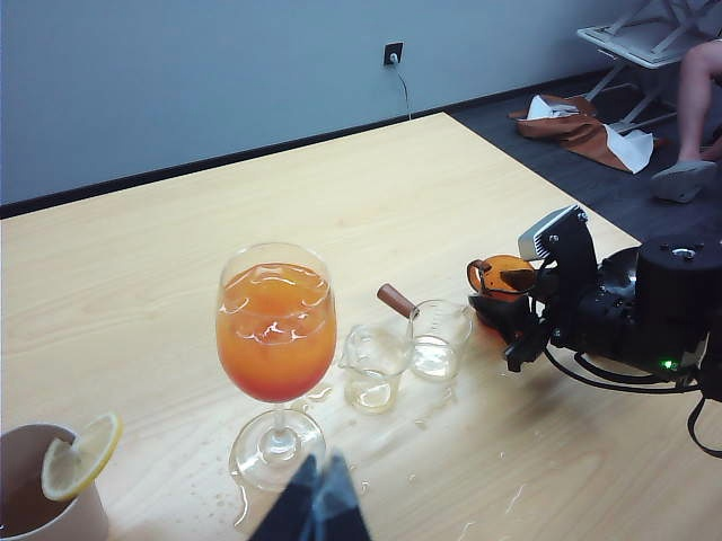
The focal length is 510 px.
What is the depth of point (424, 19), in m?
2.286
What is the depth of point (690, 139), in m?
2.554
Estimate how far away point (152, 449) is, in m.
0.426
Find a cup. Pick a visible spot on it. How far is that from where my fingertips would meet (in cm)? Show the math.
Where the fingertips would meet: pixel (320, 477), depth: about 9.5 cm
Cup: pixel (440, 324), depth: about 55.9 cm
Forward = object depth - fingertip depth = 55.9 - 9.5 = 46.4 cm
Right of the fingertips: about 8.6 cm
Down from the fingertips: about 1.9 cm
Straight-line distance = sqrt(forward^2 + right^2 + down^2) = sqrt(46.4^2 + 8.6^2 + 1.9^2) = 47.2 cm
